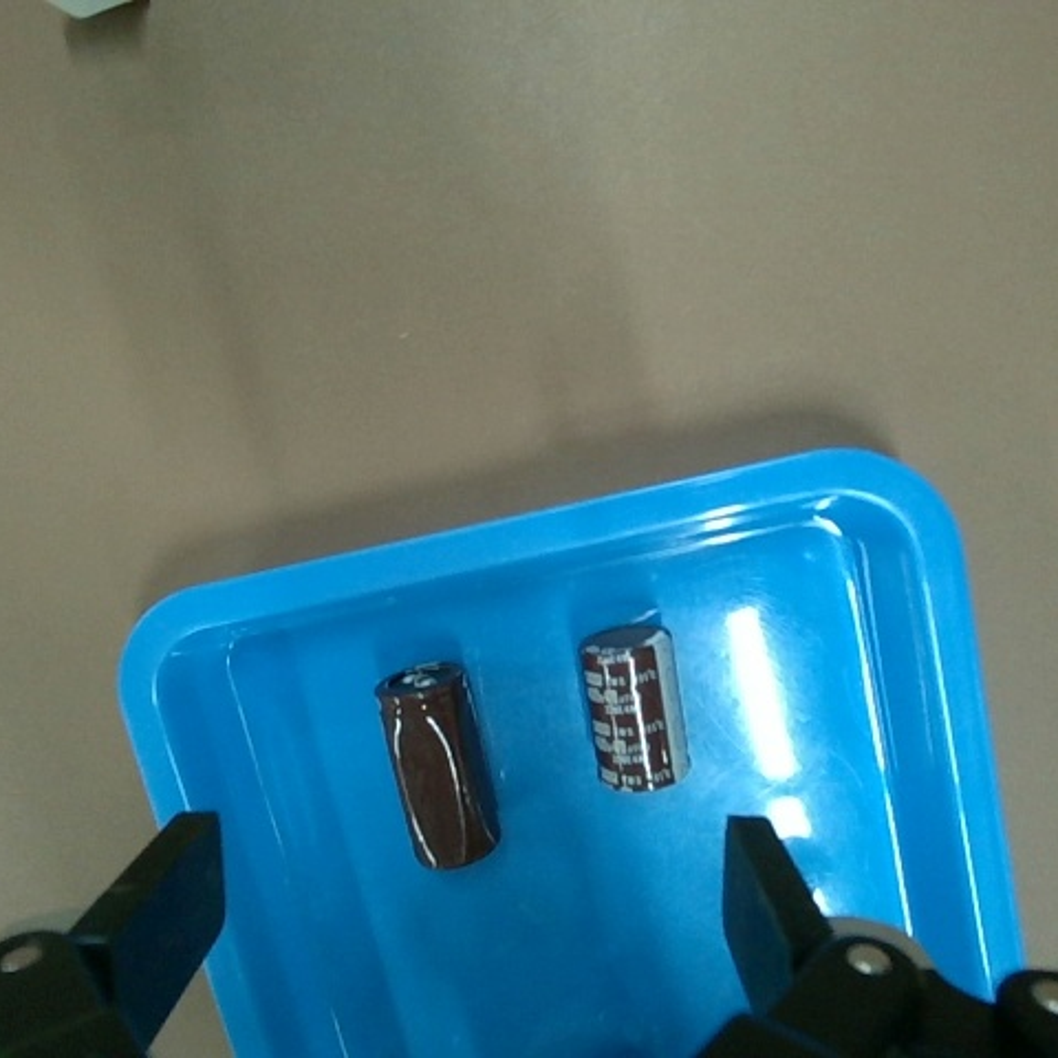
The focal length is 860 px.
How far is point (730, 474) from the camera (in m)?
0.245
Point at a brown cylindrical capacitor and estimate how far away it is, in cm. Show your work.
Position in the image: (428, 726)
Edges: (415, 666), (463, 865)
Size in pixels = √((463 − 415)² + (865 − 666)²) = 205 px
Actual size ≈ 6.6 cm
Distance = focal length × actual size ÷ size in pixels = 860 × 6.6 ÷ 205 = 27.7 cm
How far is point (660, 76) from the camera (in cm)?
25.6
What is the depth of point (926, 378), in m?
0.265
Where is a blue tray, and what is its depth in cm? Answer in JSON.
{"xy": [801, 578], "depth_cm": 27.8}
